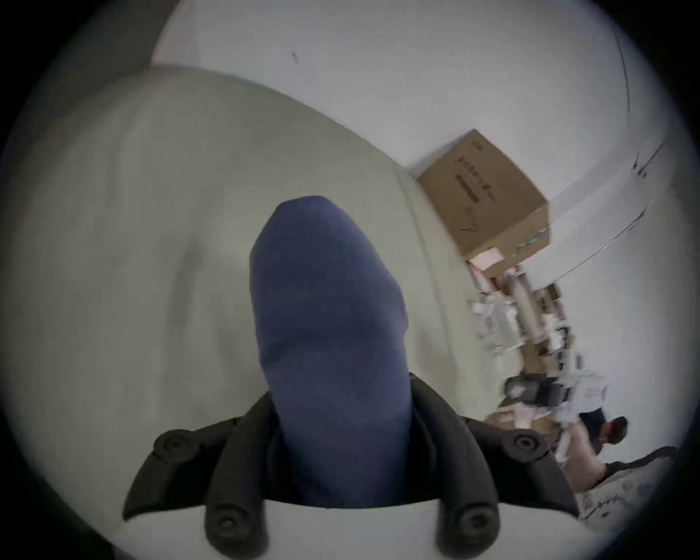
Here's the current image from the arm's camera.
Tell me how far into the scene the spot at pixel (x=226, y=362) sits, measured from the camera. Roughly 6.1 inches from the viewpoint.
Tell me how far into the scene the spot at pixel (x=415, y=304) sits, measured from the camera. Roughly 15.5 inches from the viewpoint.
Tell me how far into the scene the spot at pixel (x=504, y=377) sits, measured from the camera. Roughly 24.3 inches from the viewpoint.
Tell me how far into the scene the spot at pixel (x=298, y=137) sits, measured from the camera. Roughly 16.9 inches from the viewpoint.
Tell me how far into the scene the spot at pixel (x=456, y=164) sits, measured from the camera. Roughly 37.1 inches from the viewpoint.
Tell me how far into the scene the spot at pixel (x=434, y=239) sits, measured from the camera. Roughly 27.3 inches from the viewpoint.
